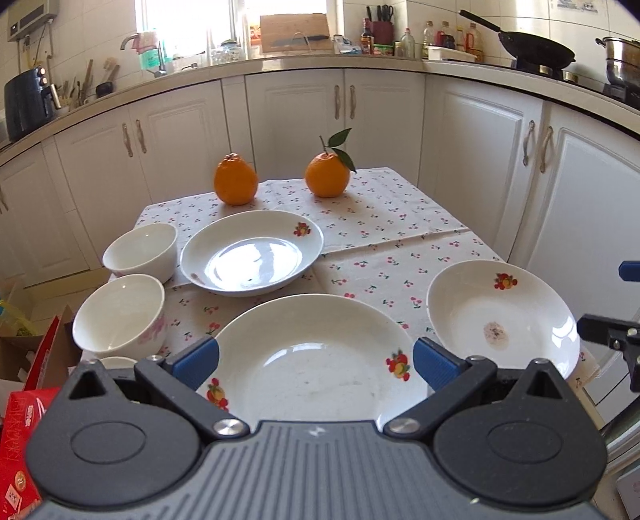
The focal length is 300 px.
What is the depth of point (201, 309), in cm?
32.1
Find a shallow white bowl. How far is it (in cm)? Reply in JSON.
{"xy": [121, 320], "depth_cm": 28.3}
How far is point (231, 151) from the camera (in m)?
1.064
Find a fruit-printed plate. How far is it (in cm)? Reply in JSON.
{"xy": [250, 253], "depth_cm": 40.2}
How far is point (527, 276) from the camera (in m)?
0.296
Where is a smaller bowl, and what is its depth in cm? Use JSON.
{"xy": [147, 250], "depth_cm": 37.4}
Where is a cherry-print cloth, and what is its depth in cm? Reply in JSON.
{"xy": [390, 239], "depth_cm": 41.9}
